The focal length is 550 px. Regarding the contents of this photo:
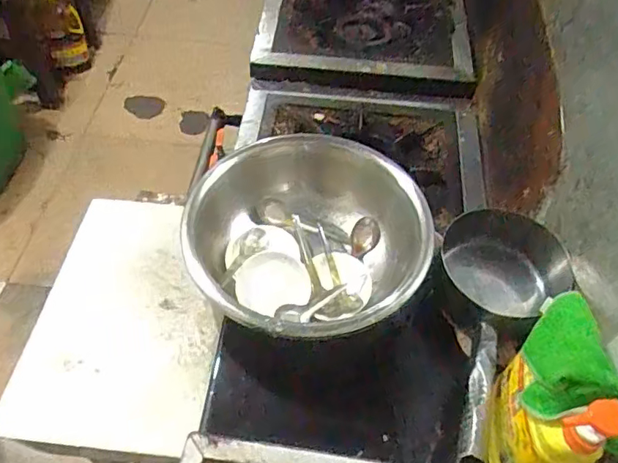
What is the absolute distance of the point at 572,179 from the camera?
0.82 meters

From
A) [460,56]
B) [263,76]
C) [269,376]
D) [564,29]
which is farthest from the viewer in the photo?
[263,76]

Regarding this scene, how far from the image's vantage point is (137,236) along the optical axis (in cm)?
100.4

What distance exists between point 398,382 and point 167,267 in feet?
1.33

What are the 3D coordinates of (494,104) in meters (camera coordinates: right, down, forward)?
(0.493, -0.338, 1.461)

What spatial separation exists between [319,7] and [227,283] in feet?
4.00

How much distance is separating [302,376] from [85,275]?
460 mm

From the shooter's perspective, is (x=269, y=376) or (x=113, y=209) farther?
(x=113, y=209)

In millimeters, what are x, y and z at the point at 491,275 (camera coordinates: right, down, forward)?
(296, 71, 890)

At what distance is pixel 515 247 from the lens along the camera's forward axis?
0.88 metres

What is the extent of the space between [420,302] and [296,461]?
0.36 meters

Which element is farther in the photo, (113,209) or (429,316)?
(113,209)

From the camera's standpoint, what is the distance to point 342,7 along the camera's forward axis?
5.649 ft

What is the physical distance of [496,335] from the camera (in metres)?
0.73

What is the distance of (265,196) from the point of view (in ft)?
3.06

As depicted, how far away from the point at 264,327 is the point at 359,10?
1.36m

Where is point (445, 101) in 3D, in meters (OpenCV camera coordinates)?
(0.373, -0.355, 1.501)

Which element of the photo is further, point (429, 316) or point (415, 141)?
point (415, 141)

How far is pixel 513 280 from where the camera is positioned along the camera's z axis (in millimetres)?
870

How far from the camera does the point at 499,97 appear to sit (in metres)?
1.45

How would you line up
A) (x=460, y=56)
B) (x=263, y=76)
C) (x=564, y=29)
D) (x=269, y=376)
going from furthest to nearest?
1. (x=263, y=76)
2. (x=460, y=56)
3. (x=564, y=29)
4. (x=269, y=376)

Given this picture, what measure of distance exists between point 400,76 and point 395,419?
3.160 ft

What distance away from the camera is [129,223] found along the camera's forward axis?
99.2 cm
